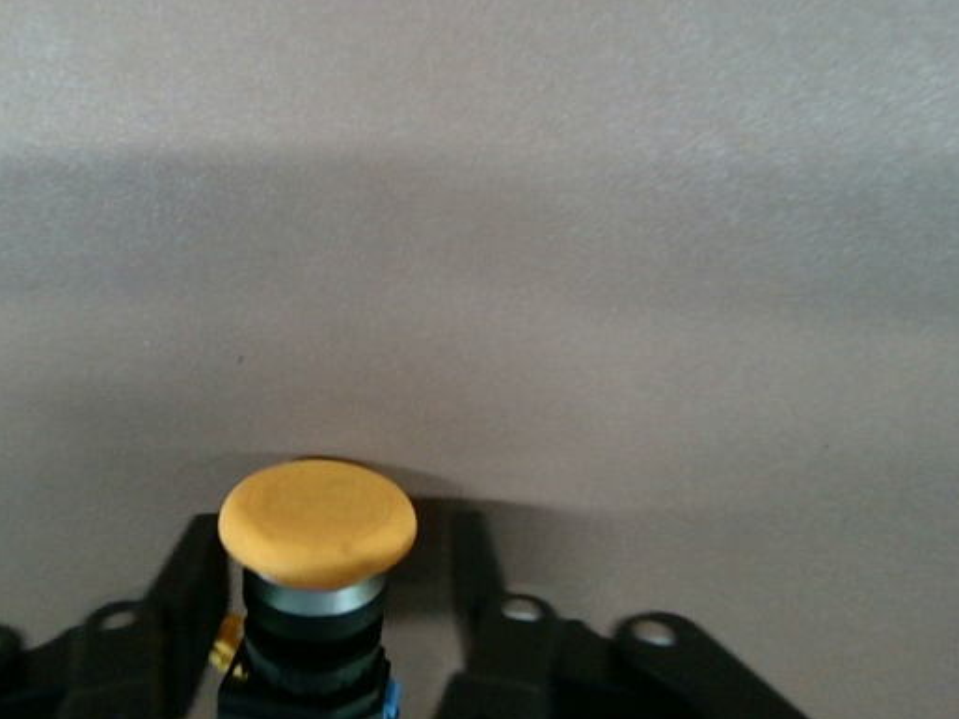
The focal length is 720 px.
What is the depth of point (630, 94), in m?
0.141
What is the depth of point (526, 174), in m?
0.146
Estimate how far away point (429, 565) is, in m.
0.163
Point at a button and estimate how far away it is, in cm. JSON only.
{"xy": [319, 550], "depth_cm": 13.1}
